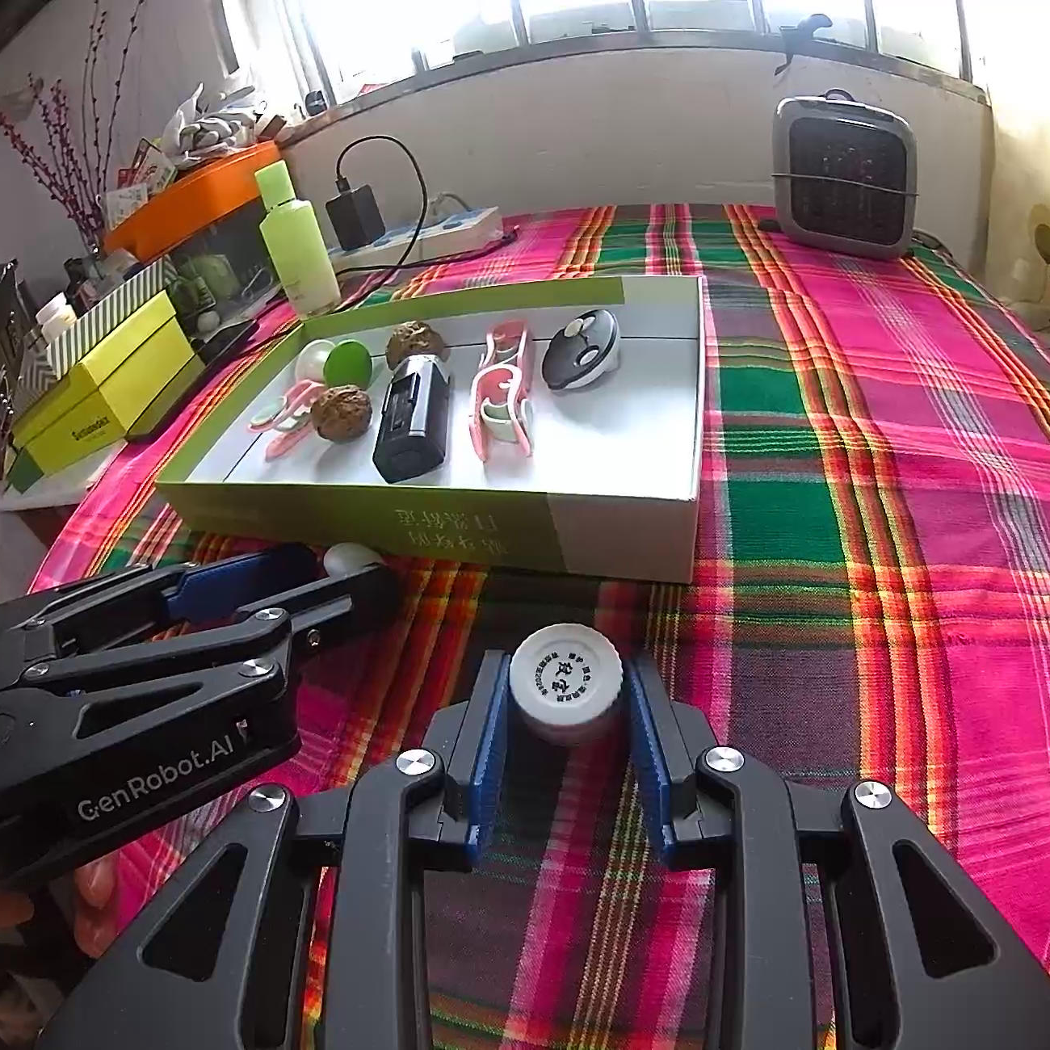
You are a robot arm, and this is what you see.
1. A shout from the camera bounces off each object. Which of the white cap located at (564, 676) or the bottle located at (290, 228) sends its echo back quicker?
The white cap.
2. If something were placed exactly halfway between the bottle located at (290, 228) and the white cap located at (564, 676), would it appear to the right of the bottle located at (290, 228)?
Yes.
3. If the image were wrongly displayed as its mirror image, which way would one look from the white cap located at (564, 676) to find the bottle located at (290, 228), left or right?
Right.
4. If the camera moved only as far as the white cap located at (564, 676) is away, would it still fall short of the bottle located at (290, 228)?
Yes.
